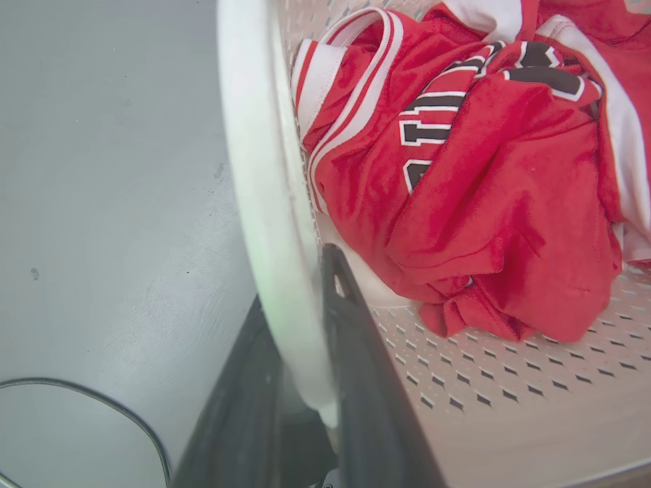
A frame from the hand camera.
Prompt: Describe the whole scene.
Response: A white plastic basket with small holes holds crumpled red clothing with white trim and black lettering outlined in white. Dark gripper fingers sit at the basket's rim. To the left is a plain grey surface with a thin cable in the lower corner.

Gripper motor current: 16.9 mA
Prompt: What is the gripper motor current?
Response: 16.9 mA

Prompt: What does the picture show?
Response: A robot gripper at the rim of a white perforated basket with red clothing inside.

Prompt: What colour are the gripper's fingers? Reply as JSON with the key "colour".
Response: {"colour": "black"}

Prompt: From the camera, how far is point (429, 64) in m? A rough figure will do. Tell me briefly.
Response: 0.22 meters, roughly.

